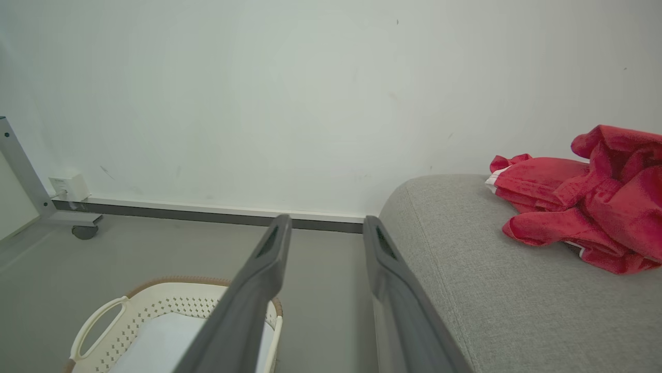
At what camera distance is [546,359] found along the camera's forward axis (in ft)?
0.611

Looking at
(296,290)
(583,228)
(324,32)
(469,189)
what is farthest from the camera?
(296,290)

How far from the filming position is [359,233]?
85.0 cm

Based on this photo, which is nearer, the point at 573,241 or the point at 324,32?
the point at 573,241

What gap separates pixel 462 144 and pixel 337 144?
13.19 inches

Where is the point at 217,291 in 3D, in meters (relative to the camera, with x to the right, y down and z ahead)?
(-0.221, 0.167, 0.493)

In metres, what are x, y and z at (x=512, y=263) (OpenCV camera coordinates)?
(0.197, 0.061, 0.264)

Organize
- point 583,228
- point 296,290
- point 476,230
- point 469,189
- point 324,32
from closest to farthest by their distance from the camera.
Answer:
1. point 583,228
2. point 476,230
3. point 469,189
4. point 324,32
5. point 296,290

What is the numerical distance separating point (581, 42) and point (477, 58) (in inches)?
9.02

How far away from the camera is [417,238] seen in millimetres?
353

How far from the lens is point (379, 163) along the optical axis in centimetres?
71.4

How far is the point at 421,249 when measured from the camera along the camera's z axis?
333mm

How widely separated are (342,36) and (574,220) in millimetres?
557

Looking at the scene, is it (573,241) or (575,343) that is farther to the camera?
(573,241)

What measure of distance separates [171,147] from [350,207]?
56.8 cm

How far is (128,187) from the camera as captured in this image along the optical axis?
2.729ft

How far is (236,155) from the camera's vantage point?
739 mm

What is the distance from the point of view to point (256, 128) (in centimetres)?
69.2

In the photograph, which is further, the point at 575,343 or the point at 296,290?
the point at 296,290

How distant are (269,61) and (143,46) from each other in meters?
0.322

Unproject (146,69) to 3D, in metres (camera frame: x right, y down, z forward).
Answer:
(-0.473, -0.355, 0.630)

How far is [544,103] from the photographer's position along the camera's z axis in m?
0.588

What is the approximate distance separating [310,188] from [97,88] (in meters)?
0.650
